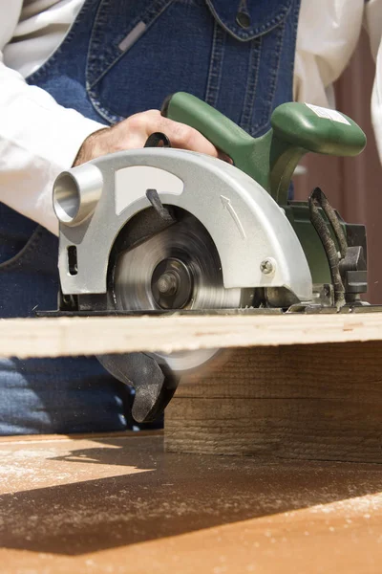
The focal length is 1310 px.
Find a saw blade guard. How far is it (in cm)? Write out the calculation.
Position in the image: (199, 196)
Edge pixels: (65, 196), (298, 240)
Apparent size = sqrt((298 - 65)^2 + (240 - 196)^2) = 237 px
Physical size ≈ 21.4 cm
Depth = focal length * physical size / apparent size = 1310 * 21.4 / 237 = 118.3 cm
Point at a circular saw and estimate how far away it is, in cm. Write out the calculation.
Position in the image: (205, 233)
Edge pixels: (59, 294), (363, 144)
Apparent size = sqrt((363 - 59)^2 + (294 - 144)^2) = 339 px
Physical size ≈ 31.6 cm
Depth = focal length * physical size / apparent size = 1310 * 31.6 / 339 = 122.1 cm
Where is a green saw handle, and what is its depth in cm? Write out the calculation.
Position in the image: (276, 142)
Edge pixels: (163, 115), (362, 149)
Apparent size = sqrt((362 - 163)^2 + (149 - 115)^2) = 202 px
Physical size ≈ 19.2 cm
Depth = focal length * physical size / apparent size = 1310 * 19.2 / 202 = 124.5 cm
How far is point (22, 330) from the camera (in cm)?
89.7
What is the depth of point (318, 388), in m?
1.290
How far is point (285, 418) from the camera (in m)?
1.314
